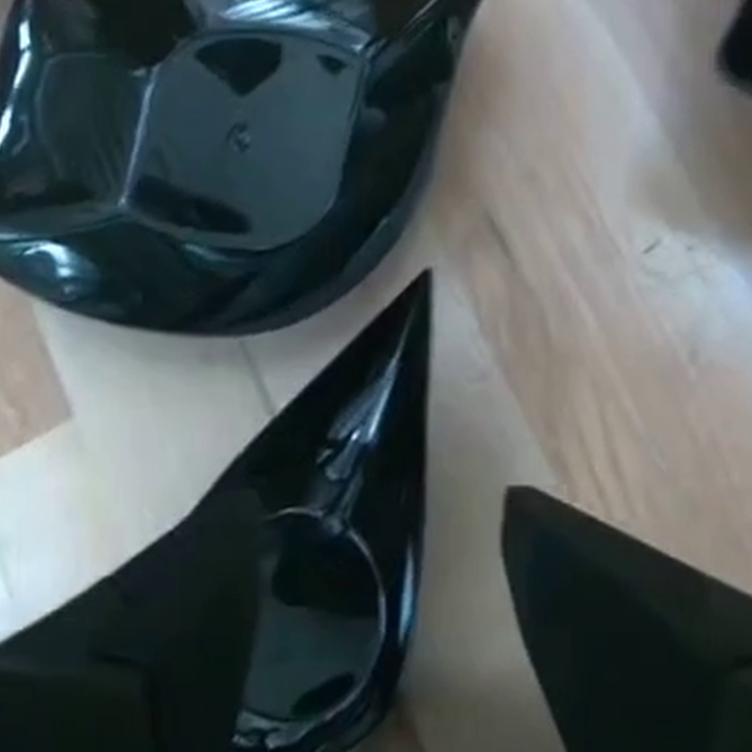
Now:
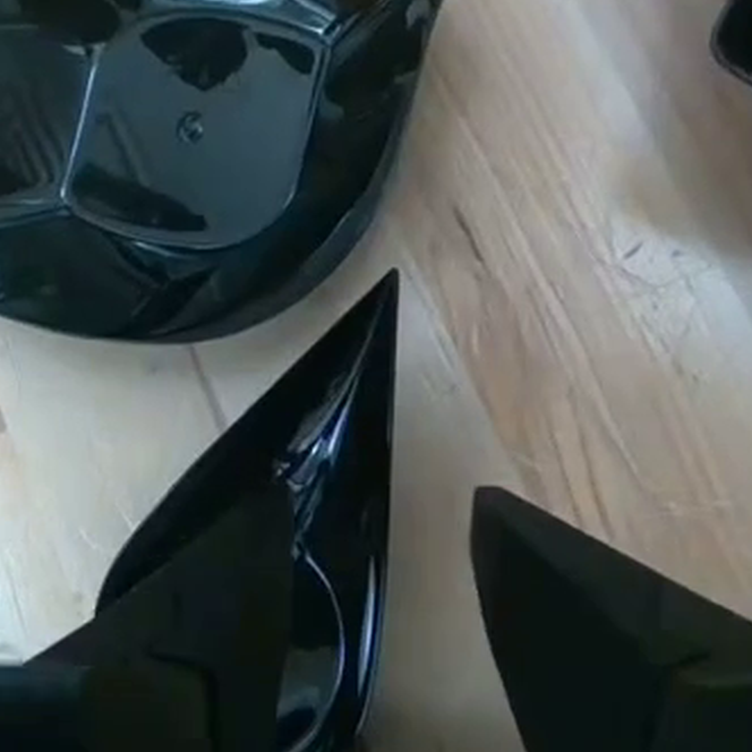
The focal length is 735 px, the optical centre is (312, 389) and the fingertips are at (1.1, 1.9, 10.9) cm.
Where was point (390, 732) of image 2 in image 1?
[429, 691]
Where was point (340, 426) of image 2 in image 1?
[379, 414]
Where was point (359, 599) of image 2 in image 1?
[398, 571]
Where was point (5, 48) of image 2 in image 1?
[82, 74]
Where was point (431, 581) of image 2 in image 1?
[465, 557]
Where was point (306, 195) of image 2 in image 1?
[347, 200]
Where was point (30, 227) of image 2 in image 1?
[96, 233]
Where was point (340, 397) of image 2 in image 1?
[379, 387]
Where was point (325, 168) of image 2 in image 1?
[364, 174]
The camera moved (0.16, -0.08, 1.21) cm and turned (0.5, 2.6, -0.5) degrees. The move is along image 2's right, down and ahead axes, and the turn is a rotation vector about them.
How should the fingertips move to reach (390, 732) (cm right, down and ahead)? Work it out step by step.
Match in image 1: (429, 691)
Lens distortion: small
With the camera's turn undone = (429, 691) rotated by (-0.5, -2.6, 0.5) degrees = (393, 698)
Disparity in y = 698 - 732 = -34 px
Pixels from centre = 698 - 389 = 309 px
Depth = (focal length · move down - pixels from centre · move ahead) / disparity = (735 · (-0.08) - 309 · 1.21) / (-34) = (-58.8 - 373.89) / (-34) = -432.69 / (-34) = 12.7 cm
Right of the camera = (x - centre x) · depth / focal length = (390 - 312) · 12.7 / 735 = 1.3 cm
Down from the camera = (y - centre y) · depth / focal length = (732 - 389) · 12.7 / 735 = 5.9 cm
From the fingertips = (right, down, depth) - fingertips = (1.3, 5.9, 12.7) - (1.1, 1.9, 10.9) = (0.2, 4.0, 1.8) cm
If I closed now, would that point be between the fingertips? no
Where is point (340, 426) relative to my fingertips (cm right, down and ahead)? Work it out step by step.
Match in image 1: (379, 414)
Lens distortion: small
With the camera's turn undone = (379, 414) rotated by (-0.5, -2.6, 0.5) degrees = (345, 421)
Disparity in x = 345 - 340 = 5 px, too small to triangulate
Depth by eye ≈ 11.3 cm
Right of the camera = (x - centre x) · depth / focal length = (340 - 312) · 11.3 / 735 = 0.4 cm
Down from the camera = (y - centre y) · depth / focal length = (426 - 389) · 11.3 / 735 = 0.6 cm
From the fingertips = (right, down, depth) - fingertips = (0.4, 0.6, 11.3) - (1.1, 1.9, 10.9) = (-0.7, -1.3, 0.4) cm
If I closed now, would that point be between the fingertips? maybe
